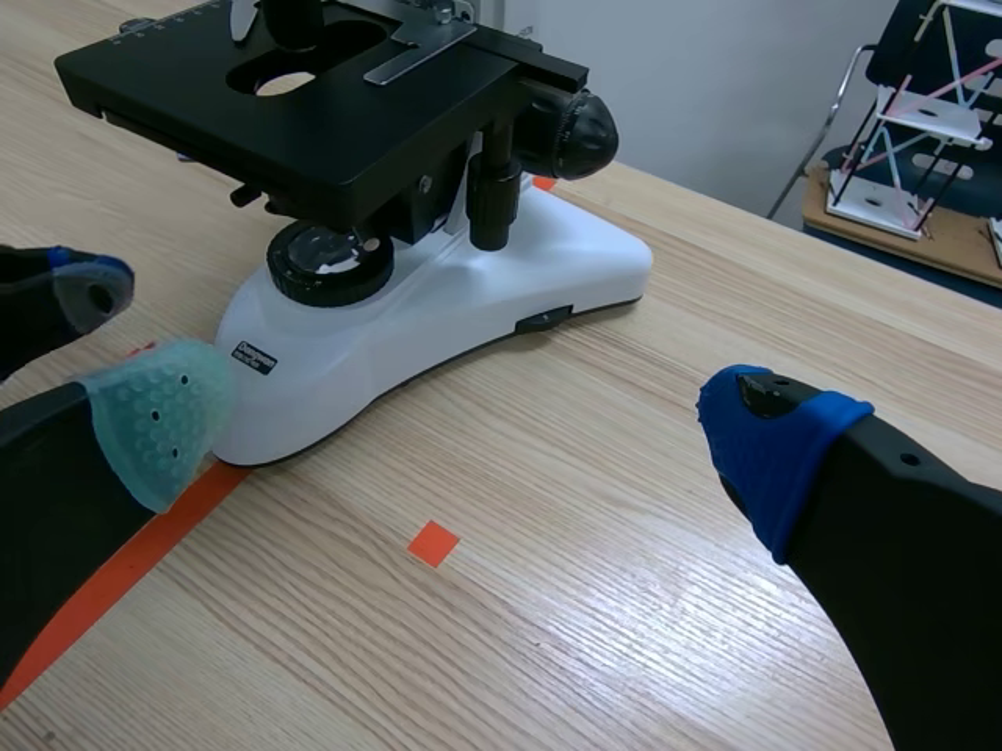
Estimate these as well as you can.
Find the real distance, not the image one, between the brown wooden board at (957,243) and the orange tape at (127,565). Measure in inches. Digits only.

51.1

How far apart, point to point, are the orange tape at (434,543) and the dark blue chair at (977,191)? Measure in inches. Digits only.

50.4

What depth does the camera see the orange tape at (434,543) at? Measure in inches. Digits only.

12.3

